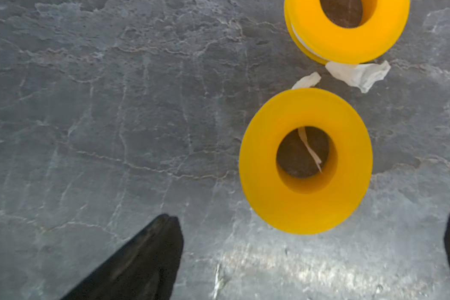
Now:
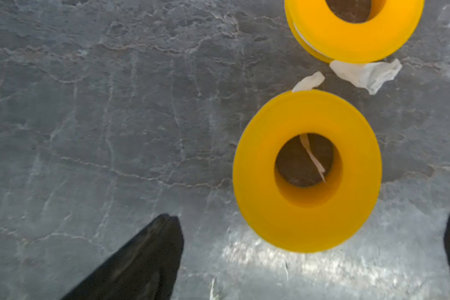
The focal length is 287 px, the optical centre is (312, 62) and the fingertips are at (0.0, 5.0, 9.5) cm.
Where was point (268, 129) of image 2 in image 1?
[270, 124]
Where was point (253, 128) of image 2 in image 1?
[256, 123]
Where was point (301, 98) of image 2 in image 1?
[300, 95]
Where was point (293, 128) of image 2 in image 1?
[292, 122]
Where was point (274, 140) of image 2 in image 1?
[275, 134]
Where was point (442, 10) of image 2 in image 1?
[426, 16]
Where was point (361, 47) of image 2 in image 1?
[354, 49]
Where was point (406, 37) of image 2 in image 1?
[393, 40]
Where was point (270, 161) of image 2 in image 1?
[272, 153]
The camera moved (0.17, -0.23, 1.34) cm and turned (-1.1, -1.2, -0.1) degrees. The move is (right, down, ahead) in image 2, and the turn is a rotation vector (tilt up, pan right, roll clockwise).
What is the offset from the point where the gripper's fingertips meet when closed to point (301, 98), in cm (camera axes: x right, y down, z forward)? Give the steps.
Same point in image 1: (300, 95)
Lens distortion: small
Corrected for the turn = (300, 95) rotated by (1.1, 1.2, 0.1) degrees = (306, 89)
Disparity in y = 89 - 98 = -9 px, too small to triangulate
Depth by eye: about 11.2 cm
Right of the camera = (x - centre x) * depth / focal length = (301 - 312) * 11.2 / 287 = -0.4 cm
Down from the camera = (y - centre y) * depth / focal length = (98 - 62) * 11.2 / 287 = 1.4 cm
Offset = (right, down, depth) - fingertips = (-0.4, 1.4, 11.2) - (0.0, 5.0, 9.5) = (-0.4, -3.6, 1.7) cm
If I closed now, would that point be between the fingertips? no
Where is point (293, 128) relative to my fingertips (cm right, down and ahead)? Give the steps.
Same point in image 1: (292, 122)
Lens distortion: small
Corrected for the turn = (292, 122) rotated by (1.1, 1.2, 0.1) degrees = (298, 116)
Disparity in y = 116 - 128 = -12 px
Pixels from centre = 116 - 62 = 54 px
Depth = (focal length * move down - pixels from centre * move ahead) / disparity = (287 * (-0.23) - 54 * 1.34) / (-12) = (-66.01 - 72.36) / (-12) = -138.37 / (-12) = 11.5 cm
Right of the camera = (x - centre x) * depth / focal length = (293 - 312) * 11.5 / 287 = -0.8 cm
Down from the camera = (y - centre y) * depth / focal length = (128 - 62) * 11.5 / 287 = 2.6 cm
Offset = (right, down, depth) - fingertips = (-0.8, 2.6, 11.5) - (0.0, 5.0, 9.5) = (-0.8, -2.4, 2.0) cm
If I closed now, would that point be between the fingertips? no
